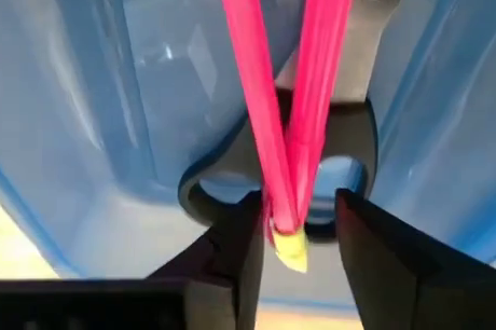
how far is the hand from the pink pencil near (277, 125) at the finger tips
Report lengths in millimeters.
~28 millimeters
